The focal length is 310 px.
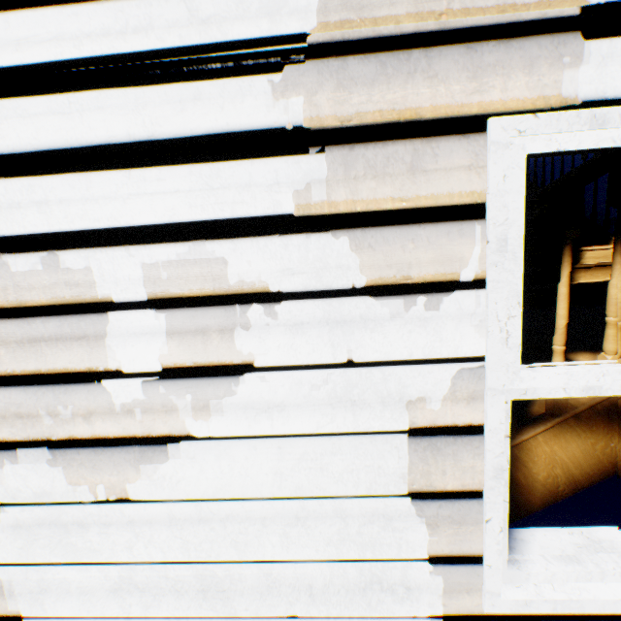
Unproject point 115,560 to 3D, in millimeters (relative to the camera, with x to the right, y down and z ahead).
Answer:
(-710, 912, 1133)

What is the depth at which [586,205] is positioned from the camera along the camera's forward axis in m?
4.00

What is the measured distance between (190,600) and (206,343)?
3.18 feet

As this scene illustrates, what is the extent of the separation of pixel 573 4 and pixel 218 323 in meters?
1.33

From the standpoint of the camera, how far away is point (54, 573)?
3.78 ft

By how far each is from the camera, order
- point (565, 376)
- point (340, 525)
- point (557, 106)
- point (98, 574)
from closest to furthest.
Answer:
point (557, 106) < point (565, 376) < point (340, 525) < point (98, 574)

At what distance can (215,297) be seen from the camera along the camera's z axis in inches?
38.8

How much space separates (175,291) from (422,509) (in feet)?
3.58

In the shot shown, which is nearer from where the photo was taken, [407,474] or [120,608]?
[407,474]

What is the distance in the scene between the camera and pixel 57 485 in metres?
1.10

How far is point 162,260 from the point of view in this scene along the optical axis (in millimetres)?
977

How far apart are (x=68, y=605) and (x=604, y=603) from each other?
191cm

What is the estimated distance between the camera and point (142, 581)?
1140 mm

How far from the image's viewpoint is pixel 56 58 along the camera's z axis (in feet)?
2.99

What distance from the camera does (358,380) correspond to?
100cm

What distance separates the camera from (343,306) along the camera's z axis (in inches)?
38.1

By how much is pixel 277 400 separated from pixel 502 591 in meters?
1.04

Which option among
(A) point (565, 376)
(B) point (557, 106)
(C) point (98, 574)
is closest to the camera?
(B) point (557, 106)

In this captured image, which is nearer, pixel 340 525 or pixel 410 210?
pixel 410 210

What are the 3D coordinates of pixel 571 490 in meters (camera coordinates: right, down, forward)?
(1.04, 0.72, 1.24)

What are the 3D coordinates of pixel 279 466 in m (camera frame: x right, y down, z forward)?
(-0.10, 0.53, 1.05)

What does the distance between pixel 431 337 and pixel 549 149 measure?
2.03 feet

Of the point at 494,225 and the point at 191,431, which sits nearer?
the point at 494,225
